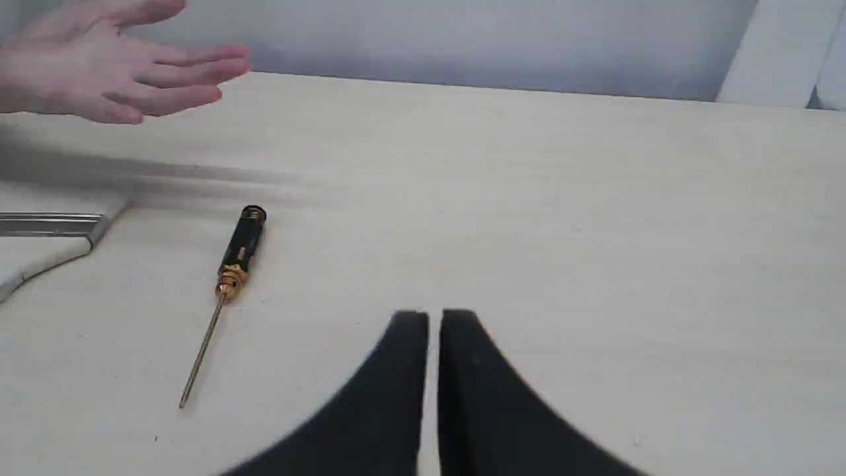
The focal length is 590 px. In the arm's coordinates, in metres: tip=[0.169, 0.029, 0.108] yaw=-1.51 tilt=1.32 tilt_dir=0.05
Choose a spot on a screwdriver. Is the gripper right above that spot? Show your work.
Screwdriver: pixel (233, 270)
Where the gripper would land: below the picture
Offset right in the picture: about -0.115 m
Offset up in the picture: about 0.196 m
Picture right, in the arm's axes = (cos(yaw), sin(yaw)) = (cos(-1.51), sin(-1.51)) = (0.061, -0.998)
Picture up, in the arm's axes = (-sin(yaw), cos(yaw)) = (0.998, 0.061)
Move = offset right * picture right + offset up * picture up = -0.115 * (0.061, -0.998) + 0.196 * (0.998, 0.061) = (0.189, 0.127) m
Target = tip + move = (0.169, 0.029) + (0.189, 0.127) = (0.358, 0.156) m
Distance to move = sqrt(0.189^2 + 0.127^2) = 0.228 m
Lined up (within 0.02 m)? 0.228 >= 0.02, so no
